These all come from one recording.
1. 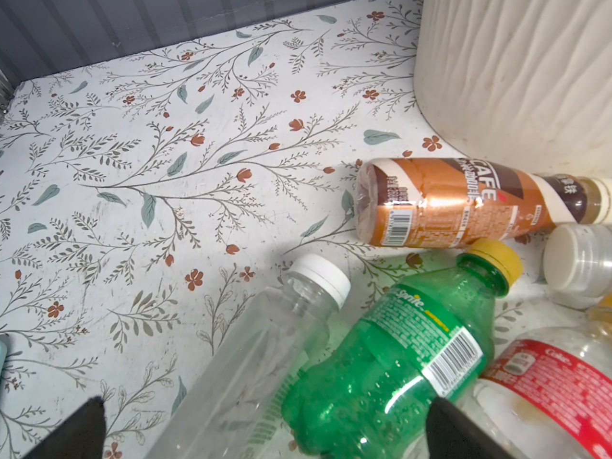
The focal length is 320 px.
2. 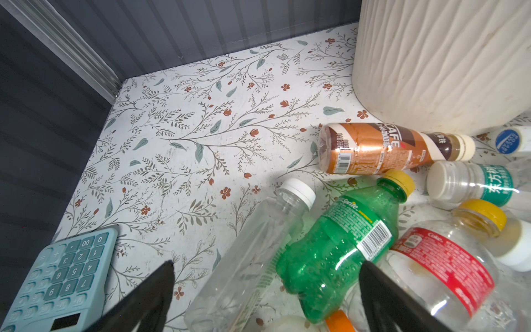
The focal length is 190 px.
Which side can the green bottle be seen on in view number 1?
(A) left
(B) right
(B)
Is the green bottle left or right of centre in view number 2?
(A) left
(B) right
(B)
